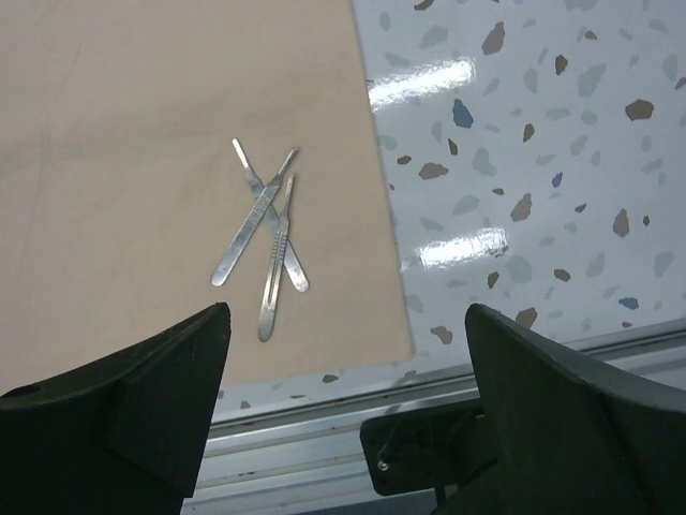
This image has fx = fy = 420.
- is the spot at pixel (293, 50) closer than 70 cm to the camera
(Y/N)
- Y
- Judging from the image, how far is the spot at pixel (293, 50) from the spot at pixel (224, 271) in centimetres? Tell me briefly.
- Around 17.1 cm, point to point.
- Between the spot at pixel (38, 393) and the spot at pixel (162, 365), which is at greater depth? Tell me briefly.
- The spot at pixel (162, 365).
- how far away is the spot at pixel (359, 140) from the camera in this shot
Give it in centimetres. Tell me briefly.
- About 30.7 cm.
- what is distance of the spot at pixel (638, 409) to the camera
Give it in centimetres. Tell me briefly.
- 6.1 cm, roughly.
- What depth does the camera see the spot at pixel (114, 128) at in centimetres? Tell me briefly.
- Somewhere near 31.2 cm.
